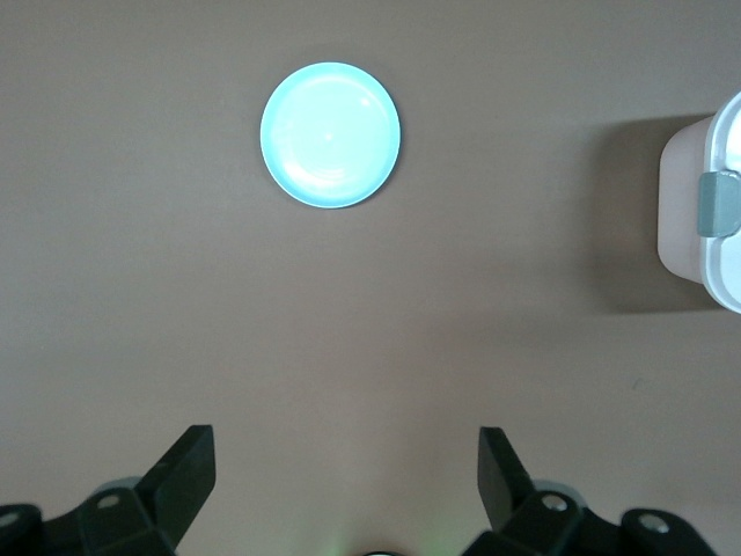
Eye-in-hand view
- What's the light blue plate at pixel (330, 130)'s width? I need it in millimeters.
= 185
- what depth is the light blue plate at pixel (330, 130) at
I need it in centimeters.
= 59.7
